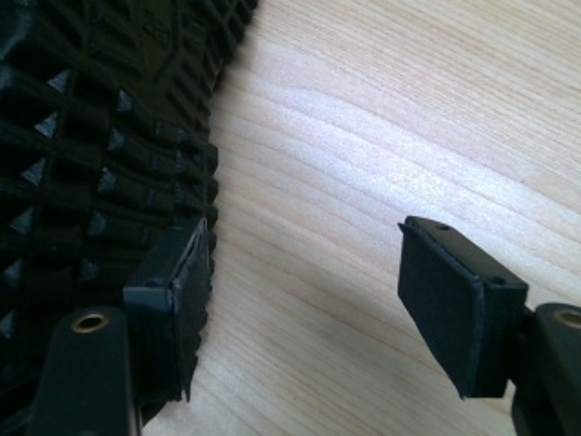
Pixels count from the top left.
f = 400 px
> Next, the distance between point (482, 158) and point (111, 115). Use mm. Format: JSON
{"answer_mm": 127}
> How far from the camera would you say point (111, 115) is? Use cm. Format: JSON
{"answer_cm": 9.2}
